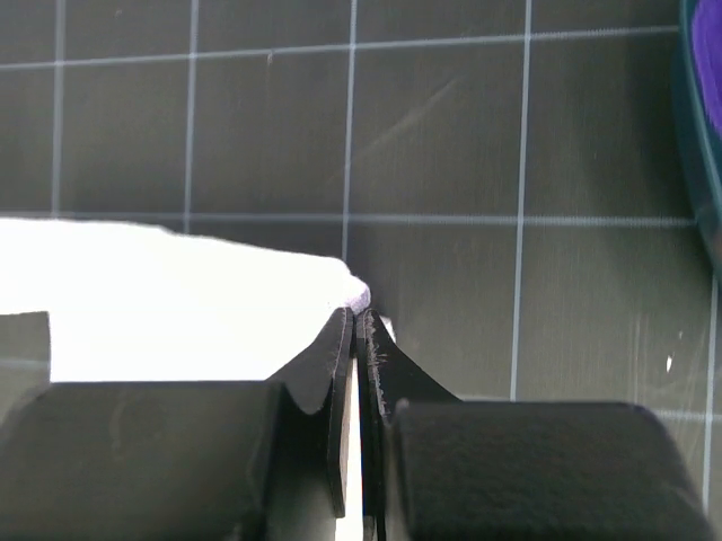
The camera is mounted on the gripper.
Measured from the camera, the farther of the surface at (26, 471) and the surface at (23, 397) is the surface at (23, 397).
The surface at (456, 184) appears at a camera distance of 10 inches.
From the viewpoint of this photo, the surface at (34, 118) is 12 inches away.
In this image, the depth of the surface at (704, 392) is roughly 9 inches.
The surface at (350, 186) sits 11 inches from the camera.
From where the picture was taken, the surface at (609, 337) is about 10 inches away.
